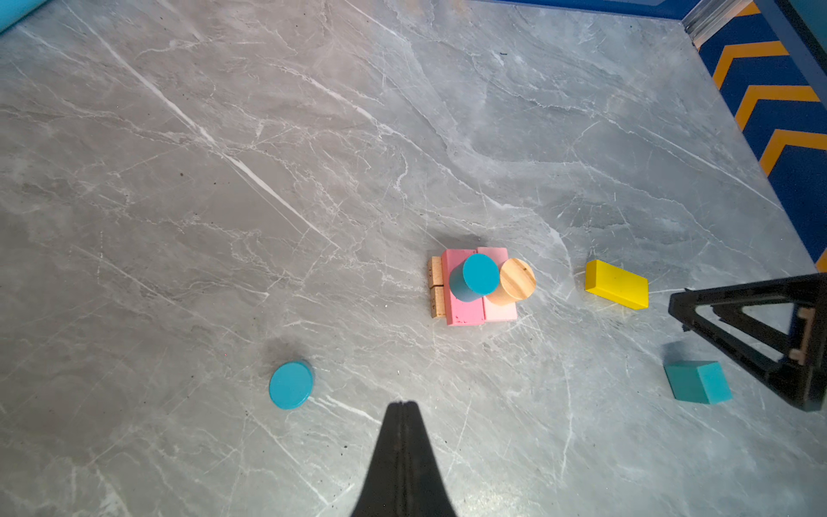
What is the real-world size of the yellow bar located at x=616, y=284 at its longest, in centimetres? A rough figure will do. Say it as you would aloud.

seven centimetres

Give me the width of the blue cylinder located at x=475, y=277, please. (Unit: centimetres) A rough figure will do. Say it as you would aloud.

four centimetres

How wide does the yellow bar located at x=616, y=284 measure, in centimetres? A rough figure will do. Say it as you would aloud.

three centimetres

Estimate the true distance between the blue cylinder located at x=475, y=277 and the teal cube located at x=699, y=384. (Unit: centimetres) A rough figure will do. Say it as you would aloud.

twenty-four centimetres

